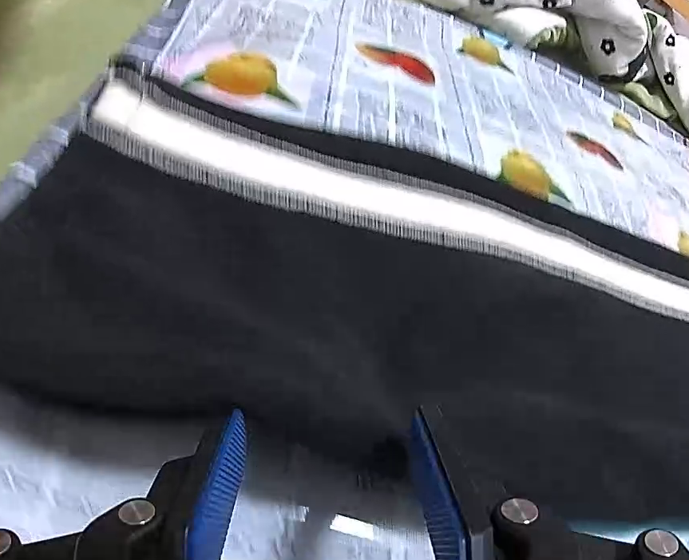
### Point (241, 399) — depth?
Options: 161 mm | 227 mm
161 mm

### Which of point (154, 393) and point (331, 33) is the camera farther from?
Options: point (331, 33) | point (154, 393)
point (331, 33)

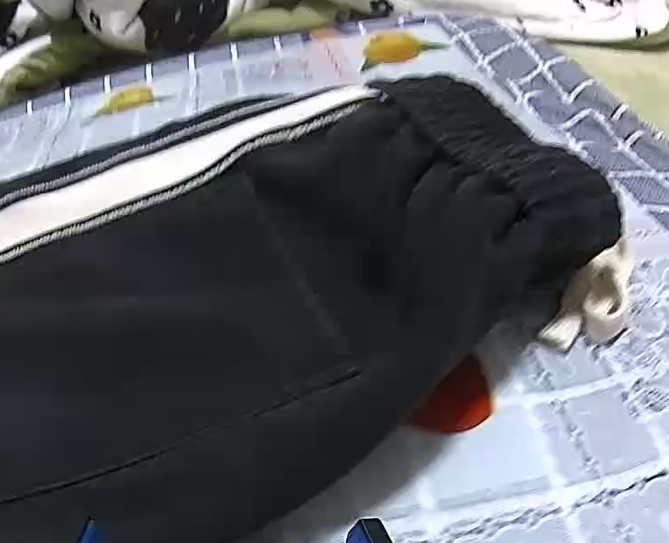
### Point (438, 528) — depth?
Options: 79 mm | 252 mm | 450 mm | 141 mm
141 mm

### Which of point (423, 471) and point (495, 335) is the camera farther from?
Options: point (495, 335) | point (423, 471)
point (495, 335)

